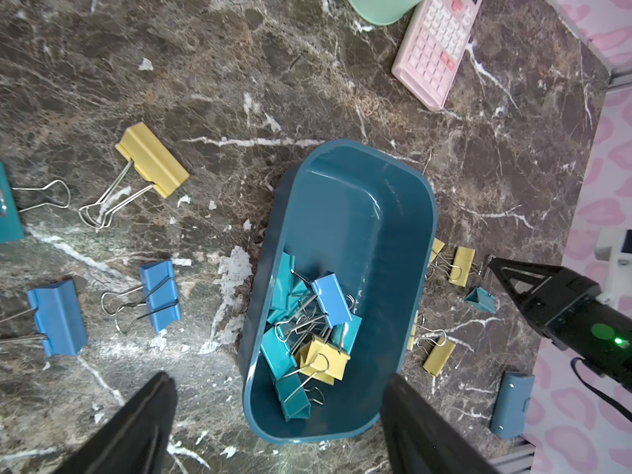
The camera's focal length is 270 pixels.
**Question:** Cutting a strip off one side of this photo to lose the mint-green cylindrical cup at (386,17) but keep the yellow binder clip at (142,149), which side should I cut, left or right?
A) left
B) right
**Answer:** B

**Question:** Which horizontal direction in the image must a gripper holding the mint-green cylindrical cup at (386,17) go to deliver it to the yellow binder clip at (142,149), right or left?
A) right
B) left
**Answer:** B

